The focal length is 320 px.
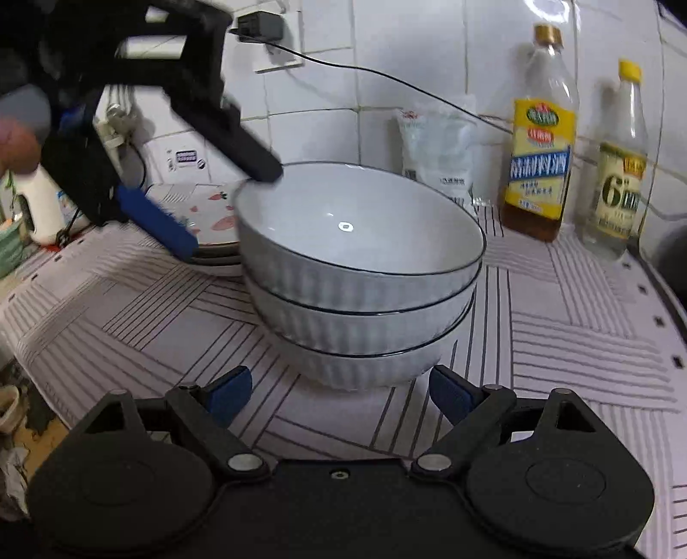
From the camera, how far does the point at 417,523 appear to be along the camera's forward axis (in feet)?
0.138

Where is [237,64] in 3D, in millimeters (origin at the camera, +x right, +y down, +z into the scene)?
(-165, -383, 398)

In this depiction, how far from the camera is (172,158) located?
55.2cm

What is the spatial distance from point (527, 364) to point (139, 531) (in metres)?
0.217

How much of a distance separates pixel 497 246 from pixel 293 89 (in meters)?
0.366

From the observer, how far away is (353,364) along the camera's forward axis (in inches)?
5.06

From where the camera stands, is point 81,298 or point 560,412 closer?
point 560,412

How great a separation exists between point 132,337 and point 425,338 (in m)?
0.230

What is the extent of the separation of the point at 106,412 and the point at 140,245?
38.2 centimetres

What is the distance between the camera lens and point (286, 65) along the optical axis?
1.245 ft

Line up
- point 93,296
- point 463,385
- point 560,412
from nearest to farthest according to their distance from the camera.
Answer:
point 560,412 < point 463,385 < point 93,296

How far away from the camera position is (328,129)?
42.7 cm

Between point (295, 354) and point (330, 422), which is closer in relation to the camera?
point (295, 354)

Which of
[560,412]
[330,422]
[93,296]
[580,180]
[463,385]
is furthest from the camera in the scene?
[580,180]

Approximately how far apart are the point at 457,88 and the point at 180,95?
37.9 cm

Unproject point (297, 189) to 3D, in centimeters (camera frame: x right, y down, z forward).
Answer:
(-2.2, -5.9, 16.4)

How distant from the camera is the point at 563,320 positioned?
0.696 ft

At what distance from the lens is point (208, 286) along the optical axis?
0.912ft

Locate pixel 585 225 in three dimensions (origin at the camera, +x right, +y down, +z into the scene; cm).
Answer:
(31.7, -9.4, 31.0)

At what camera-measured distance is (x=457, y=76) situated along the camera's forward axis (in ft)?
1.042

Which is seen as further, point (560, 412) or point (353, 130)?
point (353, 130)

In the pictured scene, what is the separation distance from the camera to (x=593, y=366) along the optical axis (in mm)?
171

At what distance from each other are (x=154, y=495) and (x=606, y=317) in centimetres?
32.0
